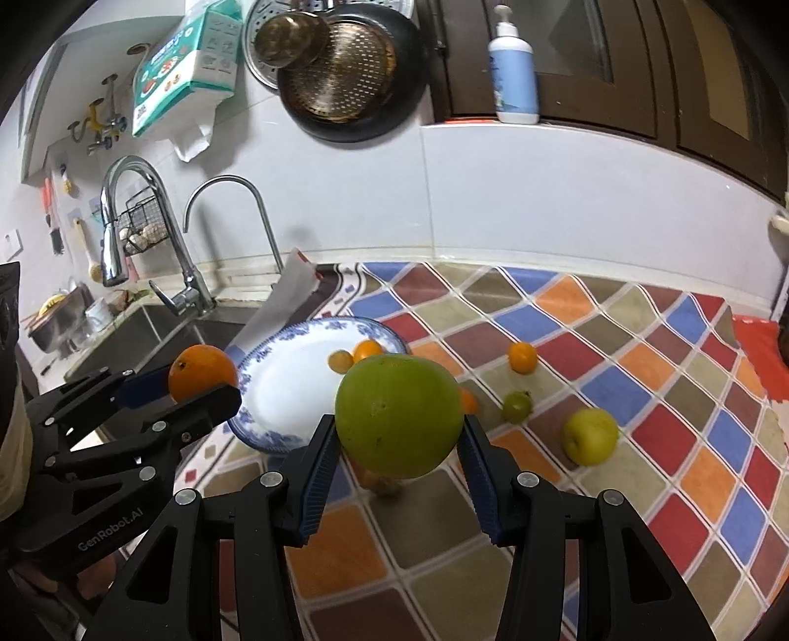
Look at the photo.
### To end up at the small green fruit at column 517, row 406, should the small brownish fruit at column 340, row 361 be nudged left or right?
a) right b) left
a) right

### Horizontal position check: is the big green apple at column 398, row 415 right or left of the small green fruit at column 517, row 406 in the image?
a) right b) left
b) left

### Must the yellow-green apple at column 591, row 437 go left or right to be in the horizontal centre of the picture?
a) left b) right
a) left

